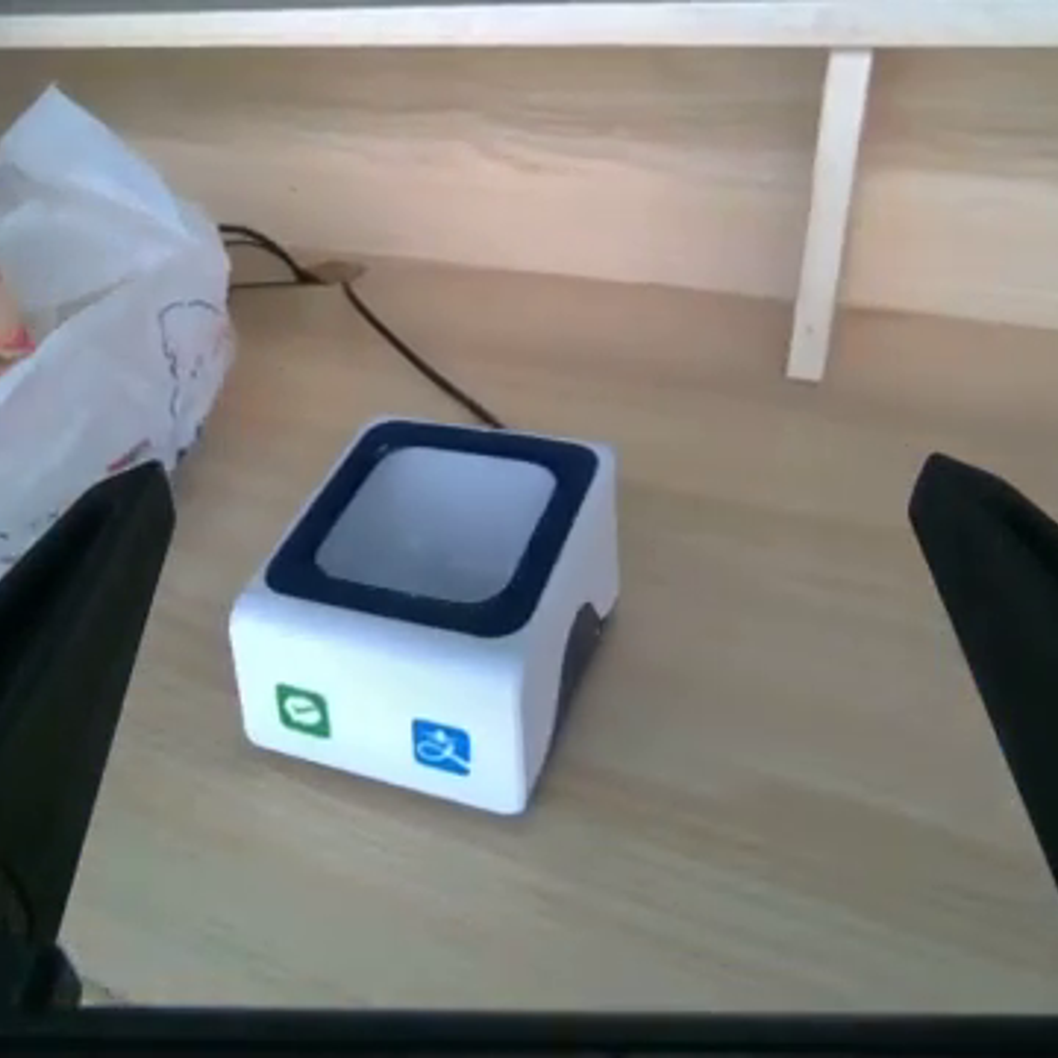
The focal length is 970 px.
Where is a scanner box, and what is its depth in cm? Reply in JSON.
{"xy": [421, 615], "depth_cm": 28.0}
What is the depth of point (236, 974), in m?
0.258
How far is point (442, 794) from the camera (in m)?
0.292
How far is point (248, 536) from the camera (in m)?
0.424
